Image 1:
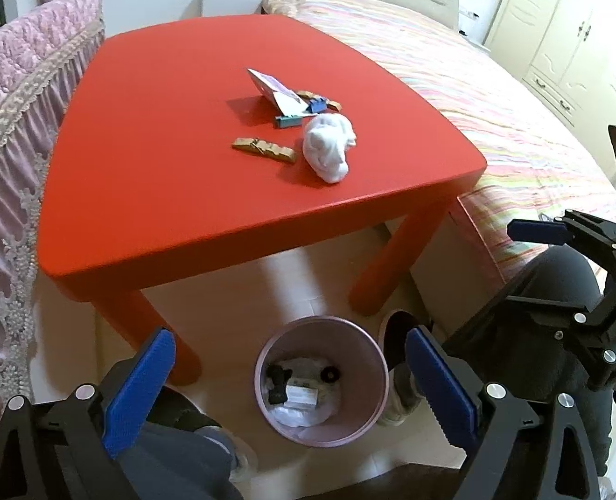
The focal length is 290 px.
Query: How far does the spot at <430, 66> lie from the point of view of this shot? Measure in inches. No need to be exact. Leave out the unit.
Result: 29
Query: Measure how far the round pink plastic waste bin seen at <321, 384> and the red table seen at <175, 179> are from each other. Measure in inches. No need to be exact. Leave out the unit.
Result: 19
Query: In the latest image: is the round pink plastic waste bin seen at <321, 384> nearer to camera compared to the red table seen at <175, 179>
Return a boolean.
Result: False
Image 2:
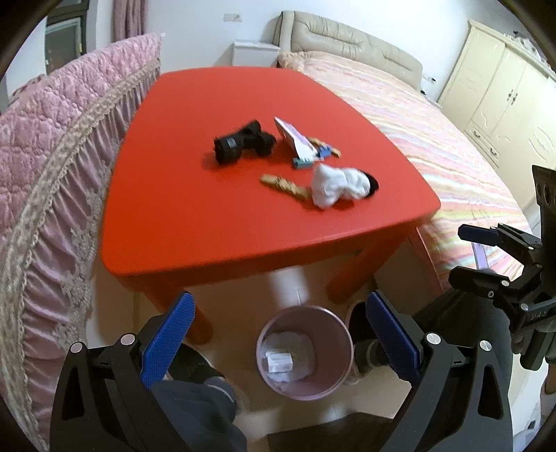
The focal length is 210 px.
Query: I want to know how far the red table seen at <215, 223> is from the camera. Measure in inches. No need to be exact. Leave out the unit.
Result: 8
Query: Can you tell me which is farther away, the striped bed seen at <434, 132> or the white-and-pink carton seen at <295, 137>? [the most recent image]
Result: striped bed
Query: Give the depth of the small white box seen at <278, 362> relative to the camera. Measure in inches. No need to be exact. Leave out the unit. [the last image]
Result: 20
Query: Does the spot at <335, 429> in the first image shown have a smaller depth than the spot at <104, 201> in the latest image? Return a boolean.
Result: False
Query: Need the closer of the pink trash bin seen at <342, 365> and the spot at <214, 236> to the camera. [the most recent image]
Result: spot at <214, 236>
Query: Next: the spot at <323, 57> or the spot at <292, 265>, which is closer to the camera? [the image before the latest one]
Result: spot at <323, 57>
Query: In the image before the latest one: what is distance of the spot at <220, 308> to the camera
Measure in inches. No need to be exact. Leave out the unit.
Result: 25
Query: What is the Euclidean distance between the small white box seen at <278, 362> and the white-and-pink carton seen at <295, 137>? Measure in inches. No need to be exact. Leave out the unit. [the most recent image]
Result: 21
